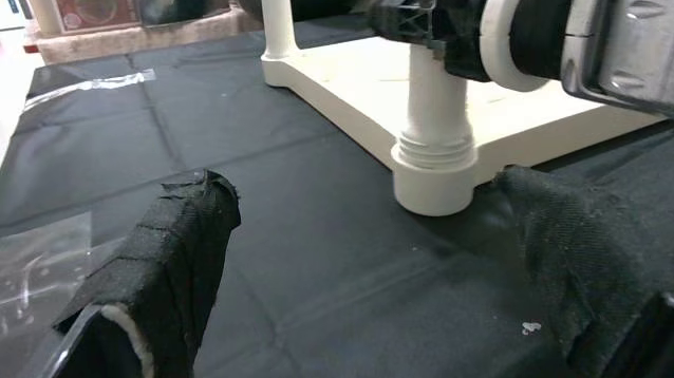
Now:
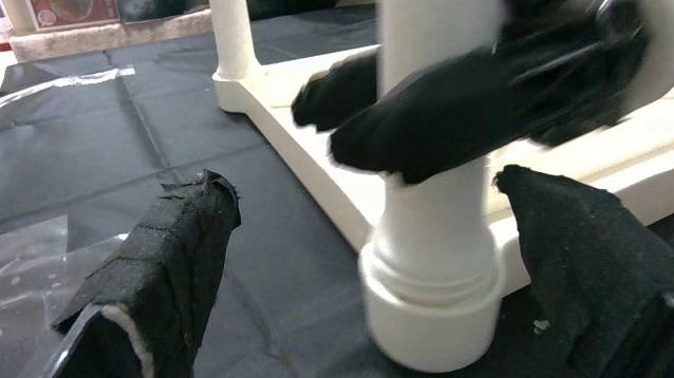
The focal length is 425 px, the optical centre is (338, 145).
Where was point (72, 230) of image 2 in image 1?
[96, 226]
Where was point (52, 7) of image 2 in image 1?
[77, 11]
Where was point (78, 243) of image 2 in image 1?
[101, 238]
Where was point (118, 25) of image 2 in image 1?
[140, 29]
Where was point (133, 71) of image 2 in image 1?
[154, 75]
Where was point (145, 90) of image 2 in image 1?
[165, 94]
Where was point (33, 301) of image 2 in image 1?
[60, 291]
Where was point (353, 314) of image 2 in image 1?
[354, 311]
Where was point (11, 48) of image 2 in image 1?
[38, 50]
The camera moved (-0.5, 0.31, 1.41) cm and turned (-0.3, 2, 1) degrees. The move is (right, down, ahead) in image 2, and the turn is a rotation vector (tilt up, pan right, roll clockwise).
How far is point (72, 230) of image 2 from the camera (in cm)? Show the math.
Same point in image 1: (96, 226)
Lens distortion: small
With the camera's turn undone = (96, 226) rotated by (0.3, -2, -1) degrees = (78, 230)
Parallax in x = 78 - 72 = 6 px, too small to triangulate
Estimated depth ≈ 27.8 cm
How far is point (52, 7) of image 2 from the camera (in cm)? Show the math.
Same point in image 1: (77, 11)
Lens distortion: small
With the camera's turn undone = (77, 11) rotated by (0.3, -2, -1) degrees = (53, 10)
Parallax in y = 10 - 7 = 3 px, too small to triangulate
Estimated depth ≈ 100.0 cm
